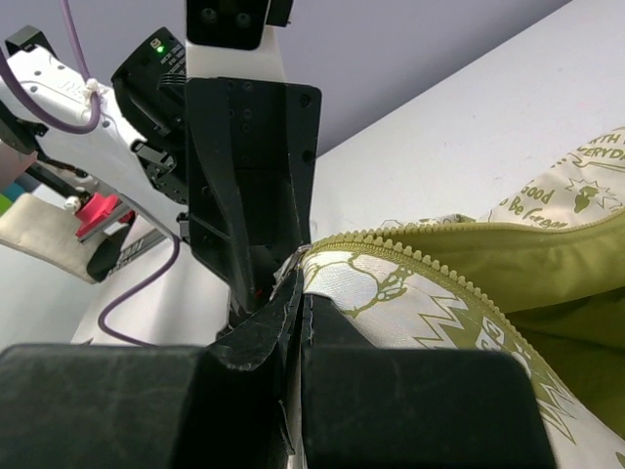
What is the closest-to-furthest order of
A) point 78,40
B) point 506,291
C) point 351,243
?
1. point 351,243
2. point 506,291
3. point 78,40

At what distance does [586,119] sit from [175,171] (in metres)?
0.428

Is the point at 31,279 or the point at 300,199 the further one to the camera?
the point at 31,279

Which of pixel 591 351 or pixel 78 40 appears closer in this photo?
pixel 591 351

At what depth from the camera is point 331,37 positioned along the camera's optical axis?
25.43 inches

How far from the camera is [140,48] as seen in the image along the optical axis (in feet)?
0.838

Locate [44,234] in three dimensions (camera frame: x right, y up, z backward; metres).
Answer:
(-1.059, -0.010, -1.457)

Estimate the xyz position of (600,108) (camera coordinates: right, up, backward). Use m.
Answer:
(0.302, 0.133, -0.410)

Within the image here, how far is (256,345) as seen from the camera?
0.079 meters

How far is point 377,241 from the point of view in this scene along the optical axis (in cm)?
13.3

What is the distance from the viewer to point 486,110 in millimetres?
526

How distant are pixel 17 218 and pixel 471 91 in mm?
1645

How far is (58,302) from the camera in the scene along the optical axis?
1.979 meters

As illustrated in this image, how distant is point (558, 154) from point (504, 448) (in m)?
0.455

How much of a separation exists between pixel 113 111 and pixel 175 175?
0.100 m

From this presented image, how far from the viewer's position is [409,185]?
1.696 ft

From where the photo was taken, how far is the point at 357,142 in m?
0.682
